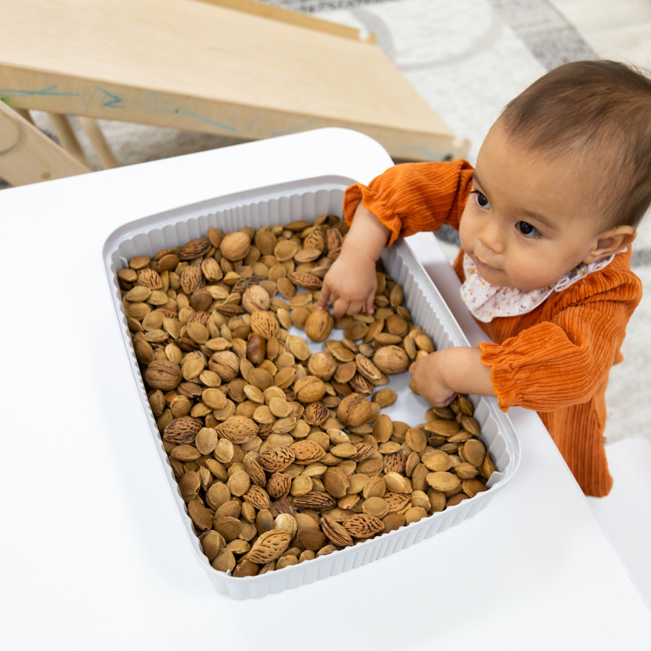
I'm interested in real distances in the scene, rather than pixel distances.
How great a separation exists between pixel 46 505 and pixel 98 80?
0.82 metres

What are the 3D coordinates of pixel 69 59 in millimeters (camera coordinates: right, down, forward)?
(-483, -502, 1062)

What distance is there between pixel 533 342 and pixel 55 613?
533 millimetres

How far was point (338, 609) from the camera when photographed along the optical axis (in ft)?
1.72

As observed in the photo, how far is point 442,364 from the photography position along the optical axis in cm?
63

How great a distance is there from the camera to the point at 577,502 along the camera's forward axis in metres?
0.60

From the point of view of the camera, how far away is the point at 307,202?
2.65 ft

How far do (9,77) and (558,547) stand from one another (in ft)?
3.77

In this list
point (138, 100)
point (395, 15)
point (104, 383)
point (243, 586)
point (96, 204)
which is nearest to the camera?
point (243, 586)

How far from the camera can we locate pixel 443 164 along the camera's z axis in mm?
766

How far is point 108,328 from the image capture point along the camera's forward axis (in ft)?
2.23

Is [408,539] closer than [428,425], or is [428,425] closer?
[408,539]

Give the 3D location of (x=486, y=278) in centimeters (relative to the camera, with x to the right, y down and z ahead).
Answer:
(19, -6, 66)

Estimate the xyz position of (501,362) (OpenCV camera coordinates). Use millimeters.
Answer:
(184, 39, 588)

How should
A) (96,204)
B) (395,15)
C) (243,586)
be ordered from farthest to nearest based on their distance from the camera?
(395,15) > (96,204) > (243,586)

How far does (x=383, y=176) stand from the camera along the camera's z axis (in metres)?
0.75

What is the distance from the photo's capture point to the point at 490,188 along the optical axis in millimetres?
578

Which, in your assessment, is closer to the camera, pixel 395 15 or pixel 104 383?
pixel 104 383

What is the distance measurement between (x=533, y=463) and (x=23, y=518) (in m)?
0.53

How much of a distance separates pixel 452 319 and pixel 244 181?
38 cm

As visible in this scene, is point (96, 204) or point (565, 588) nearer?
point (565, 588)

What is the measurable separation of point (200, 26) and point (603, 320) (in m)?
1.18

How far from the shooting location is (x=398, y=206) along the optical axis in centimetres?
73
